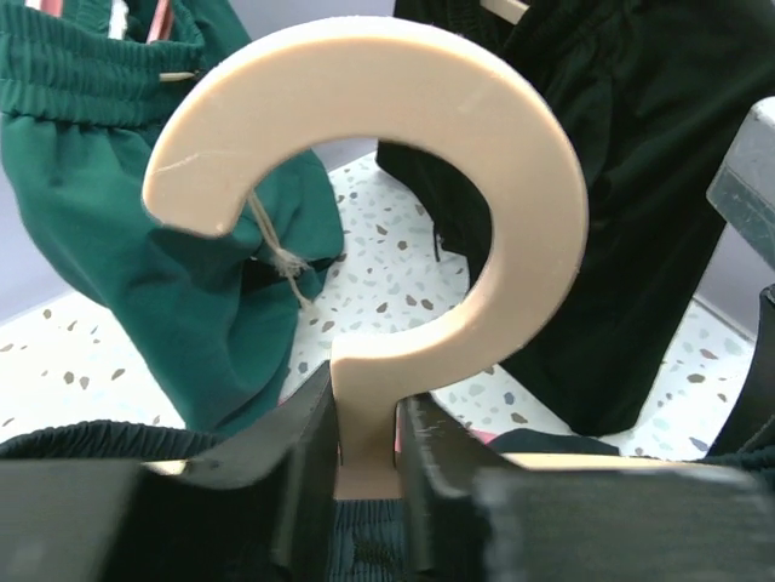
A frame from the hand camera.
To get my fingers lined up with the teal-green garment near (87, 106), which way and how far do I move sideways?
5.8 inches left.
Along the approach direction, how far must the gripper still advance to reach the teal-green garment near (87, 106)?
About 6.0 inches.
